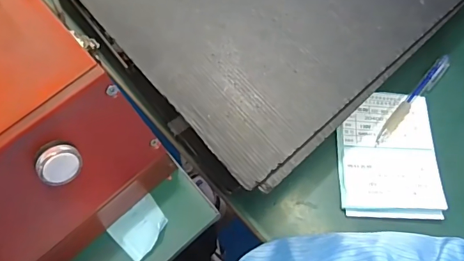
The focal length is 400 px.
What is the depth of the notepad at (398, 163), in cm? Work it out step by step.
Edges: (390, 92), (390, 218)
Physical span ≈ 12.7 cm
Apparent span = 218 - 92 = 126 px
Distance from the camera = focal length × physical span / apparent span = 400 × 12.7 / 126 = 40.3 cm
